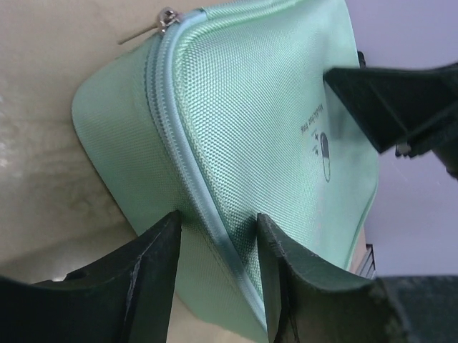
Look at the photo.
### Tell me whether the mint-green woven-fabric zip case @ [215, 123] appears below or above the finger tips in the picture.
above

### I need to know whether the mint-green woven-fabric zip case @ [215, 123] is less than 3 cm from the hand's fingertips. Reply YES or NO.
NO

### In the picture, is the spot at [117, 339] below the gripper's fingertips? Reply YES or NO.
YES

